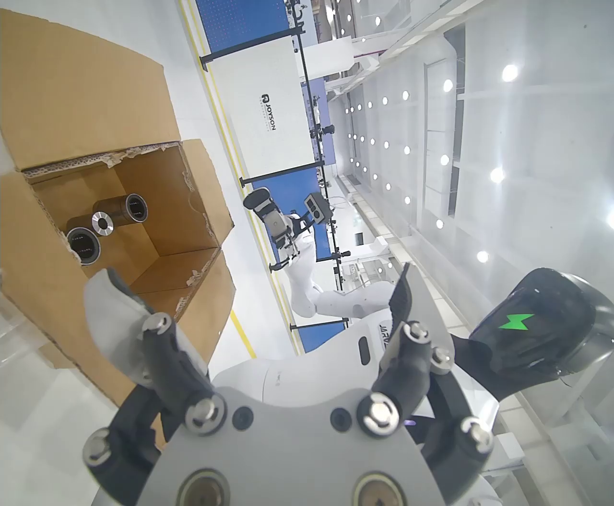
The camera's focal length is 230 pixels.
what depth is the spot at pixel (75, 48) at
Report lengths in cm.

19.2 cm.

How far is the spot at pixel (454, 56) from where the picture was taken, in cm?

456.1 cm.

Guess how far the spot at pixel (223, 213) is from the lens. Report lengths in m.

0.581 m.

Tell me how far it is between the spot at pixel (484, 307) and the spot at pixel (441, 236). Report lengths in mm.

1959 mm.

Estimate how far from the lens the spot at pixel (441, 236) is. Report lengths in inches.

231.6 in.

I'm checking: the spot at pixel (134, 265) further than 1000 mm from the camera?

No.

